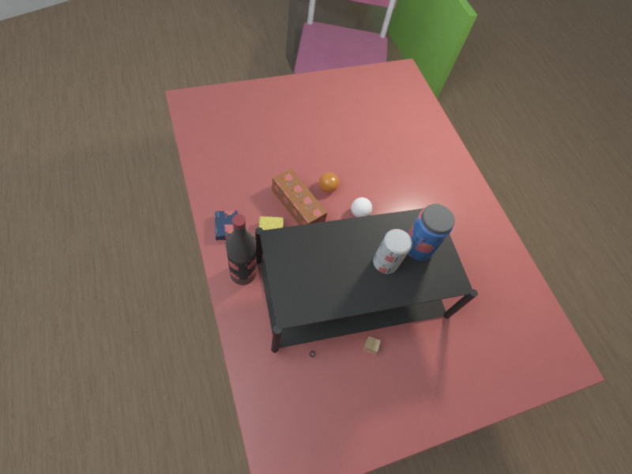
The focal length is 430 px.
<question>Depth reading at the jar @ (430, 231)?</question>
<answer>99.5 centimeters</answer>
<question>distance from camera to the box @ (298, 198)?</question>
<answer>130.2 centimeters</answer>
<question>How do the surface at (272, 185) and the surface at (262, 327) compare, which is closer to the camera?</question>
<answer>The surface at (262, 327)</answer>
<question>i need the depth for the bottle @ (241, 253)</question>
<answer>105.3 centimeters</answer>
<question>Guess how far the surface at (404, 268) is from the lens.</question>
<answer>110.0 centimeters</answer>
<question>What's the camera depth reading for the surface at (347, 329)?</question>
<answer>118.9 centimeters</answer>
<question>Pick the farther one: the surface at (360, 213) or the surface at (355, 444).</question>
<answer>The surface at (360, 213)</answer>
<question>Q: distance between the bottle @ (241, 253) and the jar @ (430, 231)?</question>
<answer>45.6 centimeters</answer>
